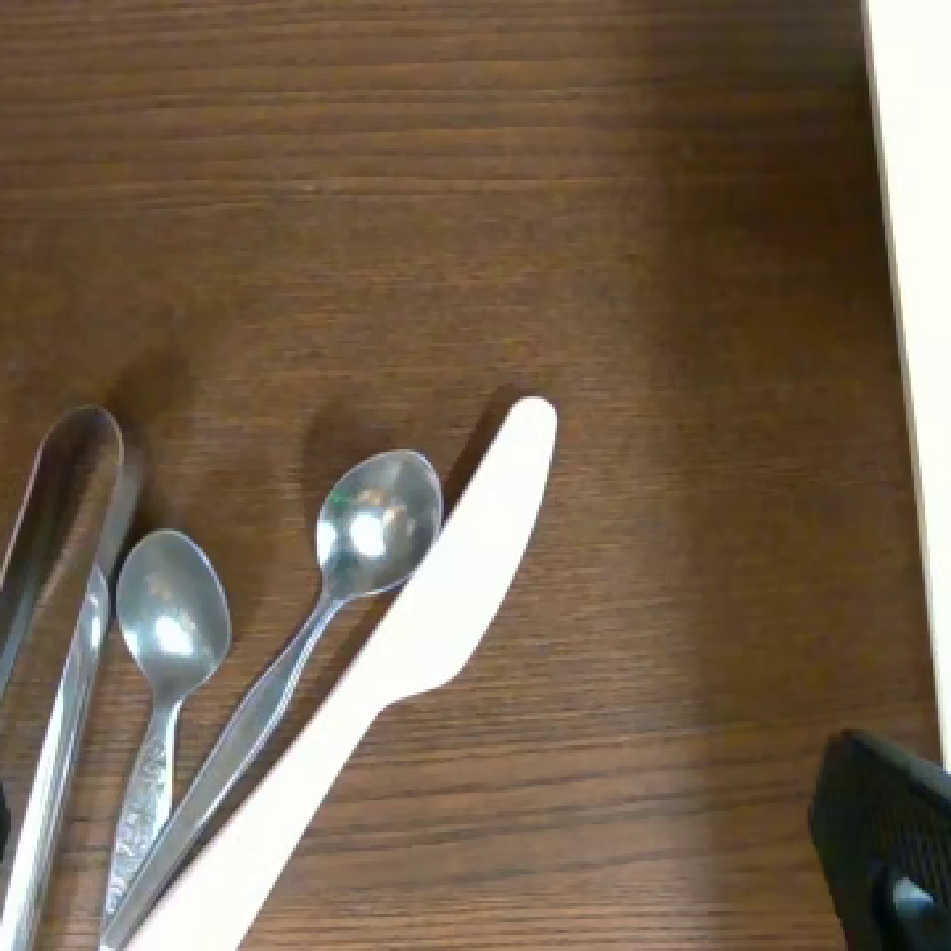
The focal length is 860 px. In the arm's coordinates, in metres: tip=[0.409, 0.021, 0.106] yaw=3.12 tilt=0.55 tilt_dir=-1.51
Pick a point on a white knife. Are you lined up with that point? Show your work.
White knife: at (439, 595)
Spot straight below the gripper: (430, 662)
Error right in the image ≈ 0.002 m
Error up in the image ≈ 0.016 m
Image right, in the arm's axes = (cos(yaw), sin(yaw)) = (cos(3.12), sin(3.12)) = (-1.000, 0.022)
Image up, in the arm's axes = (-sin(yaw), cos(yaw)) = (-0.022, -1.000)
Move = error right × image right + error up × image up = 0.002 × (-1.000, 0.022) + 0.016 × (-0.022, -1.000) = (-0.002, -0.016) m
Goal = tip + move = (0.409, 0.021) + (-0.002, -0.016) = (0.407, 0.005) m
Length of the move = √((-0.002)² + (-0.016)²) = 0.016 m
Lined up (within 0.02 m)? 0.016 < 0.02, so yes
